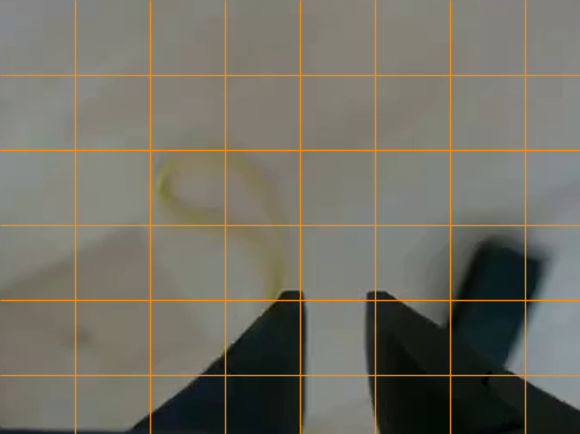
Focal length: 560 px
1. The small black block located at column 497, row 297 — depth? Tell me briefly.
I'd say 177mm.
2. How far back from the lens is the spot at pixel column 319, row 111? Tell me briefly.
161mm from the camera.
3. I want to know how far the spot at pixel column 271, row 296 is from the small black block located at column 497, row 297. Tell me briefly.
roughly 72mm
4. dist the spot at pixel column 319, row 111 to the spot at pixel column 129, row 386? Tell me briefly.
approx 118mm
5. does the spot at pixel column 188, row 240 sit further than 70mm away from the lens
Yes.
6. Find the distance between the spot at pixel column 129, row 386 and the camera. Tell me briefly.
That's 195mm.
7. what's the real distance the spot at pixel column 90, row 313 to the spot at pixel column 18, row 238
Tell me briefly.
About 34mm apart.
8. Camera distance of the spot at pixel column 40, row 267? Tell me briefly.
About 177mm.
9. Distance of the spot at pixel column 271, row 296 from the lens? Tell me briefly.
Estimated at 184mm.
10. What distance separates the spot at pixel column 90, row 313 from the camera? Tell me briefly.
184mm.
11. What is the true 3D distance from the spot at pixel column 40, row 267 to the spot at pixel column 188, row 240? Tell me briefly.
Approximately 50mm.
